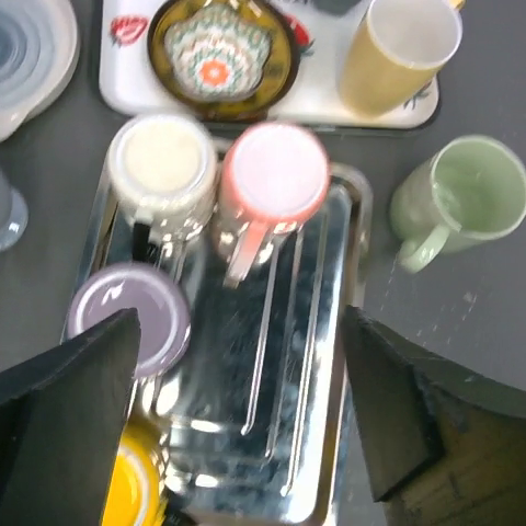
(1) Tell me the sideways offset of the yellow mug located at column 407, row 38 relative to the end effector. [millimeters] Reply in plain English.
Solution: 144 millimetres right.
(2) how much do we shift the wrist sideways to center the fingers on the metal tray located at column 250, row 415
[millimeters] Reply in plain English.
Solution: Just about 11 millimetres right.
(3) How far is it, along the gripper's heading, from the fingertips to the yellow mug located at column 407, row 38 (millimeters)? Reply in plain English.
Solution: Around 305 millimetres to go.
(4) What's the approach distance from the fingertips to the metal tray located at column 250, row 415 (millimeters)? Reply in plain English.
Solution: The metal tray located at column 250, row 415: 59 millimetres.
